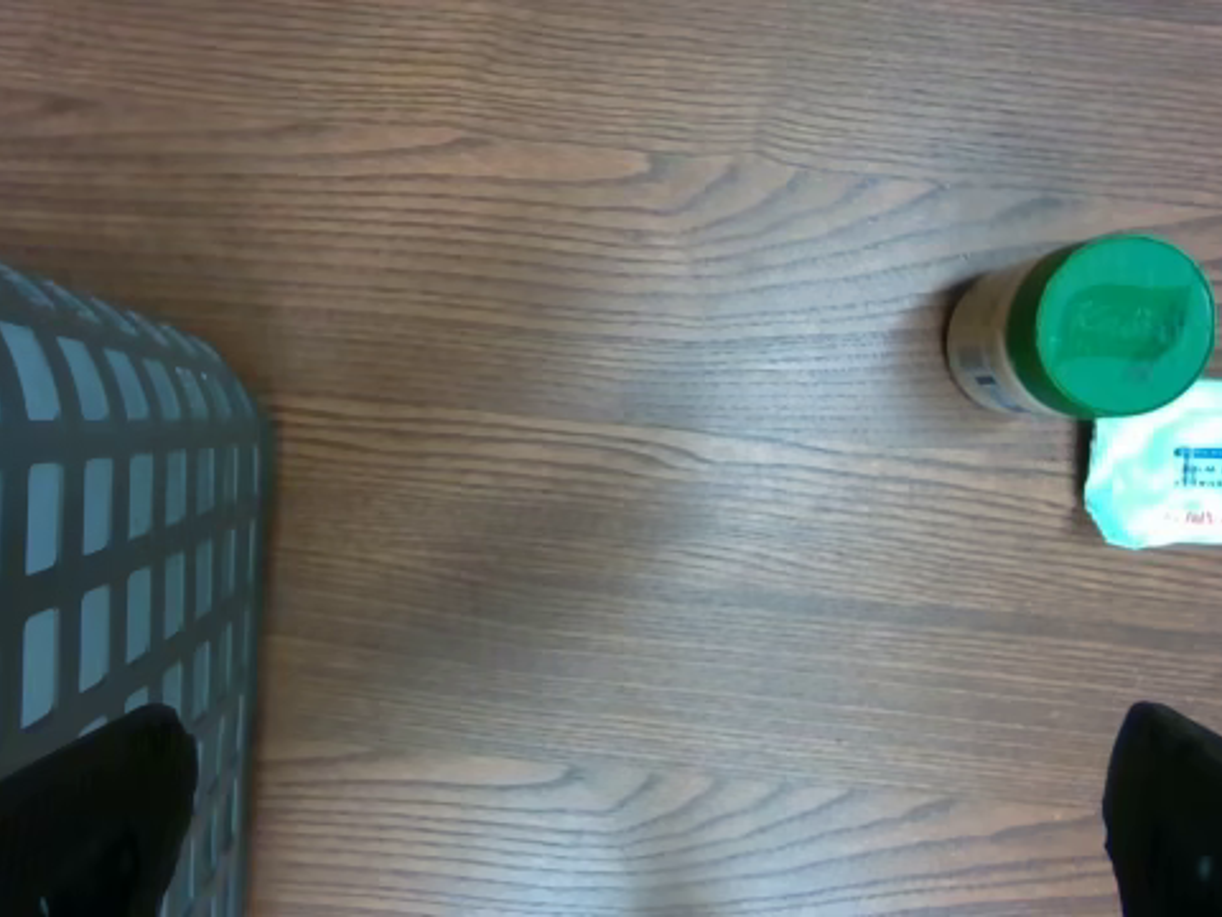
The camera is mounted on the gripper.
Hey, can you tell me if the green plastic lid at [1113, 314] is wider than 100mm? Return a boolean.
False
In this photo, would you say the packet at [1192, 467] is down or up from the green plastic lid at [1113, 314]?
Down
